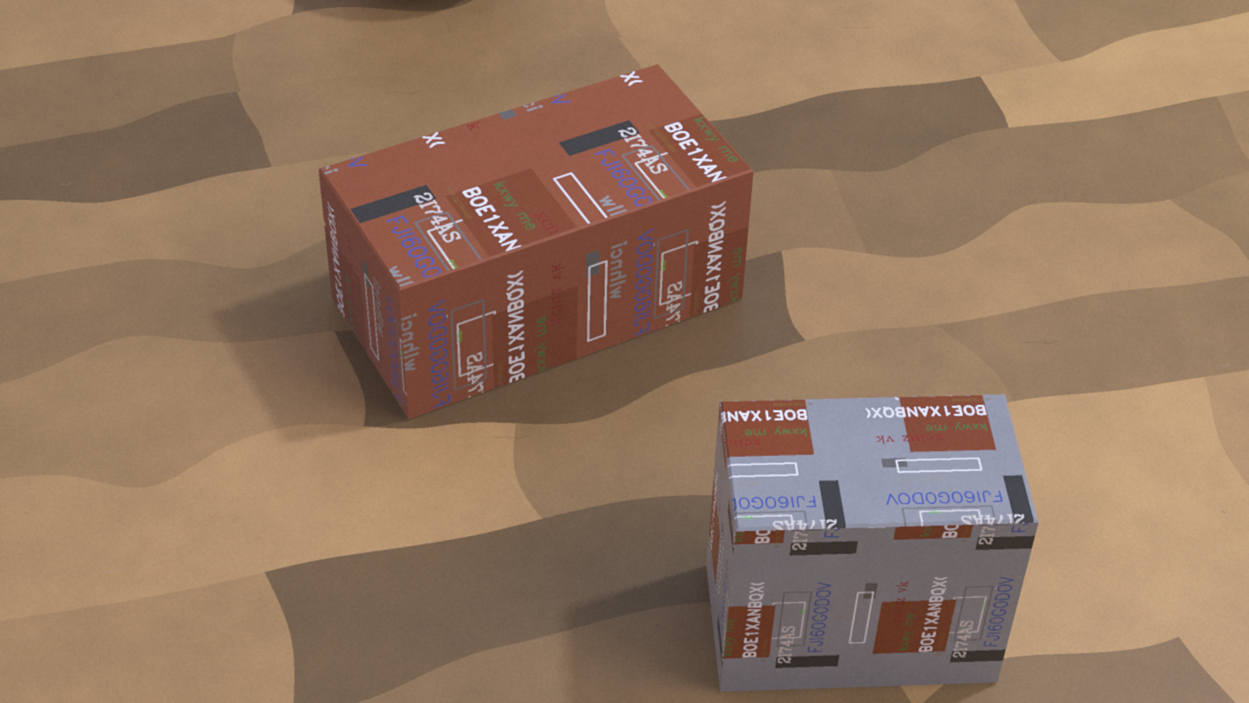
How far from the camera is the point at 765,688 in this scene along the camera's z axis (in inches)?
25.47

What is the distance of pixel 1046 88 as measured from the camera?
0.87 m

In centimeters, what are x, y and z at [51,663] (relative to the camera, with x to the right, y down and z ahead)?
(-18.2, 9.9, 64.9)

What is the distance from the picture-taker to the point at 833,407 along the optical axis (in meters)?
0.63

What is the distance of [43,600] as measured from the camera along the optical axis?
66.7cm

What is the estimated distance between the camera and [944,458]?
2.010 feet

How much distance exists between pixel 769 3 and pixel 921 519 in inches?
14.87

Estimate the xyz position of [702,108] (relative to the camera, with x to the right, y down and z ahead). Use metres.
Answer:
(0.033, -0.102, 0.858)

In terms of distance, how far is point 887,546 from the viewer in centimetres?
60.1

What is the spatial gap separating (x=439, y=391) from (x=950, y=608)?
204 millimetres

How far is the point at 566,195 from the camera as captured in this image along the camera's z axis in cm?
71.8

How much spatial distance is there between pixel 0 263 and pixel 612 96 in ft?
0.79

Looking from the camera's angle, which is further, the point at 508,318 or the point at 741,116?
the point at 741,116

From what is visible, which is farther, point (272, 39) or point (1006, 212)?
point (272, 39)

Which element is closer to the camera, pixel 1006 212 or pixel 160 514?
pixel 160 514

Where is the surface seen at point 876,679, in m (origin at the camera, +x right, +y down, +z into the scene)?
(0.080, 0.103, 0.647)

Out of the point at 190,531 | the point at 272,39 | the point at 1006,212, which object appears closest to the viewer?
the point at 190,531

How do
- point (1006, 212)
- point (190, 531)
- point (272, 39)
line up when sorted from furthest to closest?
1. point (272, 39)
2. point (1006, 212)
3. point (190, 531)

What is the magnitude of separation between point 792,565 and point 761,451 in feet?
0.12

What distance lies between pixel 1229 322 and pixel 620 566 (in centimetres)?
26.0

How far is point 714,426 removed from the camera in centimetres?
72.9

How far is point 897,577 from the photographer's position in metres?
0.61

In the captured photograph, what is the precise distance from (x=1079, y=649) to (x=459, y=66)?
0.37 metres
